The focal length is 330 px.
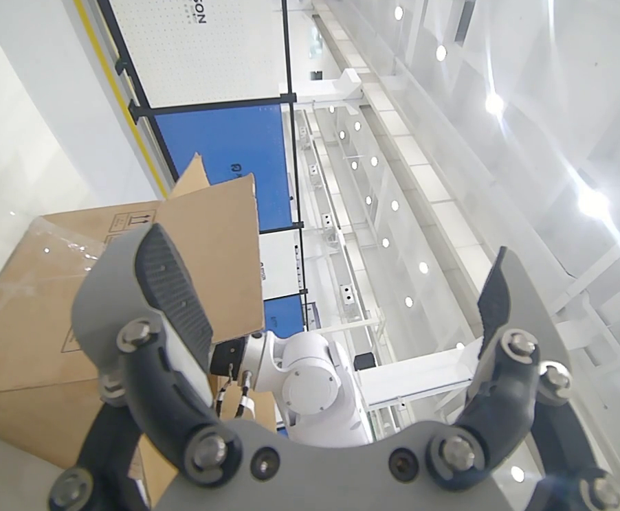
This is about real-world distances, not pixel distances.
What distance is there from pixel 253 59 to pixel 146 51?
66.8cm

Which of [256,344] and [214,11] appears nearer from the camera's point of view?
[256,344]

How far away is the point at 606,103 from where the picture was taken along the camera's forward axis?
2.86 metres

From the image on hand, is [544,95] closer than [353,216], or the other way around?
[544,95]

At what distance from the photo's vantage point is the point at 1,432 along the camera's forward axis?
304 millimetres

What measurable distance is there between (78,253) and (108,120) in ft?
6.81

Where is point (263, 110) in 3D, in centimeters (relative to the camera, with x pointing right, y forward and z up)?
(-36.4, 252.4, 113.4)

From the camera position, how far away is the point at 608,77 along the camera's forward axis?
9.050 ft

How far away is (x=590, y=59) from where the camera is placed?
2.88m

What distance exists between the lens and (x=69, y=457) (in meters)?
0.37

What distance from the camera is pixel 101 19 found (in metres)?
1.90

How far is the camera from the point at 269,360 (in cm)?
43.5

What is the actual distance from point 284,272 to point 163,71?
2.71 meters

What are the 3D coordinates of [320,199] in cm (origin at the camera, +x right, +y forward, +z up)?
(26.2, 761.0, 130.6)

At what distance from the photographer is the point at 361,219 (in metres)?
7.64

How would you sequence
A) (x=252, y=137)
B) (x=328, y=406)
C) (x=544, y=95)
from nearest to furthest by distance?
(x=328, y=406)
(x=252, y=137)
(x=544, y=95)

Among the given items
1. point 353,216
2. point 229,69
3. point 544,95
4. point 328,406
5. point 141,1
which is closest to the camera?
point 328,406

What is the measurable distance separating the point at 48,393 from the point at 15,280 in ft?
0.48

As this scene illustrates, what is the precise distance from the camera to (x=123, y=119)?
2.22 m

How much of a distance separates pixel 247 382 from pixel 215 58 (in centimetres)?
229.8

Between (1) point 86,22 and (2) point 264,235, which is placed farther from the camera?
(2) point 264,235

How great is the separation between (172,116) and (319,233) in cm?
517.3

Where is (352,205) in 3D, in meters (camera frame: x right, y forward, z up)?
(1.036, 7.754, 1.189)
